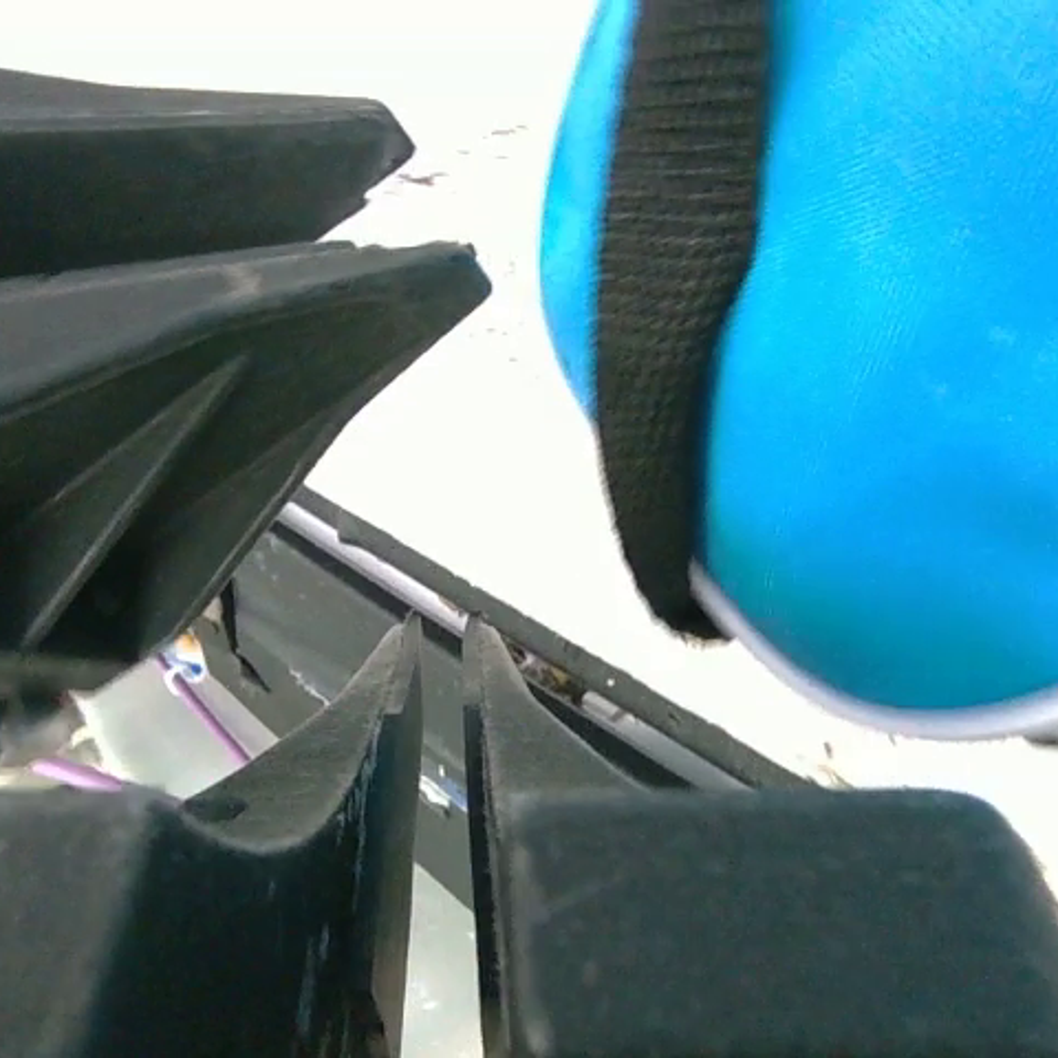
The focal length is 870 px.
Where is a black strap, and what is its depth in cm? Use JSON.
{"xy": [682, 199], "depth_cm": 8.8}
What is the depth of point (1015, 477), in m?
0.08
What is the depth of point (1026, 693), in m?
0.09
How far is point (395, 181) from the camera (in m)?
0.18
